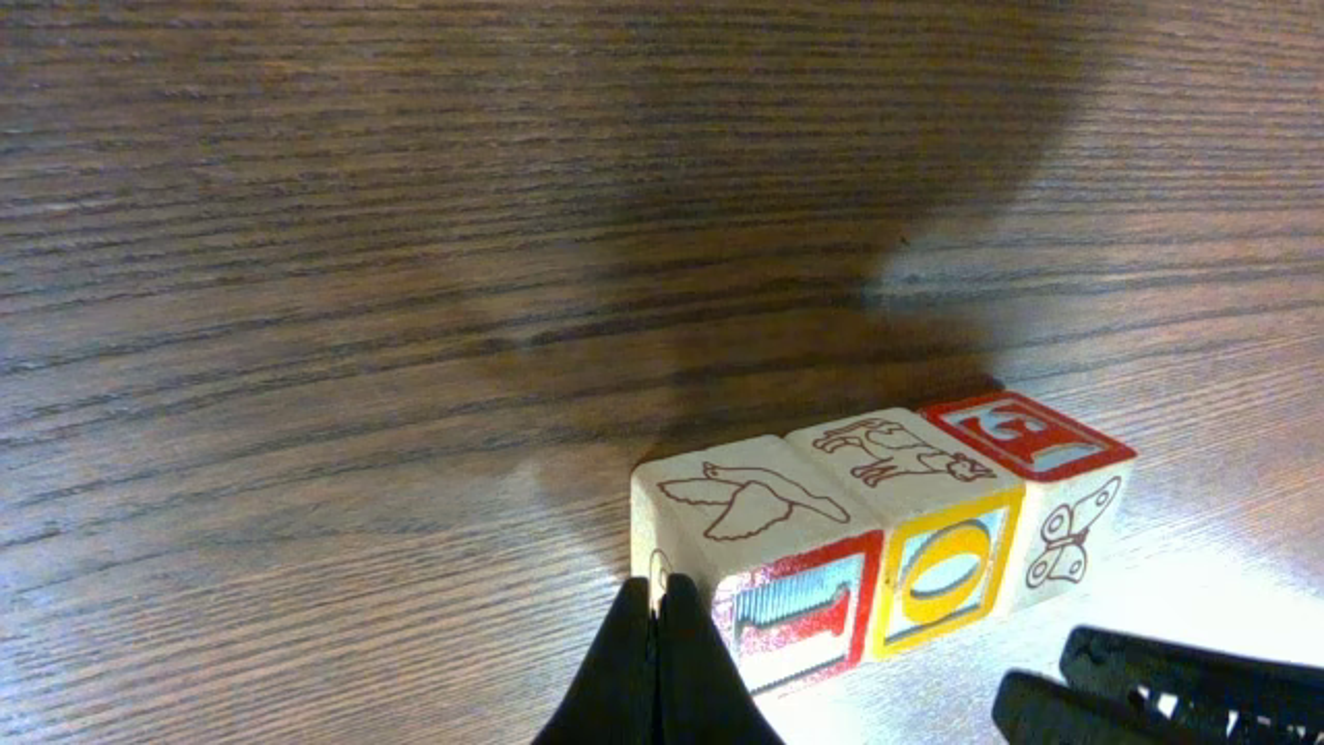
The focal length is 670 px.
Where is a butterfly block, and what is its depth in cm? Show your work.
Pixel: (1072, 464)
Edge pixels: (1012, 393), (1085, 576)
Size in the image = sqrt((1085 - 1012)^2 + (576 - 393)^2) = 197 px
True size: about 3.9 cm
Depth = focal length * true size / size in the image = 670 * 3.9 / 197 = 13.3 cm
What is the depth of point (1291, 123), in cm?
15.7
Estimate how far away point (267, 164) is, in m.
0.078
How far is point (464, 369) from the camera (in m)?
0.097
